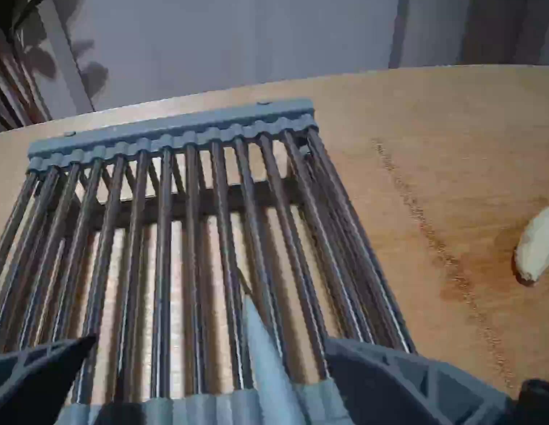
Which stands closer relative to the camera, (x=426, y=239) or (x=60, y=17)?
(x=426, y=239)

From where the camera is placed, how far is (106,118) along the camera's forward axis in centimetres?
43.8

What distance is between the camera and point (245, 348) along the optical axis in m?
0.138

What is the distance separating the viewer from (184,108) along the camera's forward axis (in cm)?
44.4

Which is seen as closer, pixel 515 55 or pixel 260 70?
pixel 260 70

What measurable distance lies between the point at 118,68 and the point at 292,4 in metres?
0.759

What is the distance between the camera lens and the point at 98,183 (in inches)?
8.48

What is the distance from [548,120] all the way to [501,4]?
1.622 m

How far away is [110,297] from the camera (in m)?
0.240

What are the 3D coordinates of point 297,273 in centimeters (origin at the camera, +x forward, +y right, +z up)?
(16.6, 1.2, -2.8)

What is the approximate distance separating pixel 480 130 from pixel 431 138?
0.058 metres

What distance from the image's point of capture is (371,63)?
59.13 inches

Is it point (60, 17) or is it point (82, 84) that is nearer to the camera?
point (60, 17)

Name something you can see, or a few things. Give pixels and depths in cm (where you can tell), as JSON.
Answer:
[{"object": "grey metal rack", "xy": [157, 237]}, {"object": "cutting board", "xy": [458, 189], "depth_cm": 30.1}, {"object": "pale knife", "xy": [274, 398], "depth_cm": 9.6}]

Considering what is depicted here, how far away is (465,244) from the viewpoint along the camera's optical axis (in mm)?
261

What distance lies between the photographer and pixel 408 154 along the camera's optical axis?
33.4 centimetres

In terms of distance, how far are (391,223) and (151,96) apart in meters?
1.541

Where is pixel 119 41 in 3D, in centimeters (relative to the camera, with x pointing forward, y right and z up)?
(136.9, -61.9, 72.0)
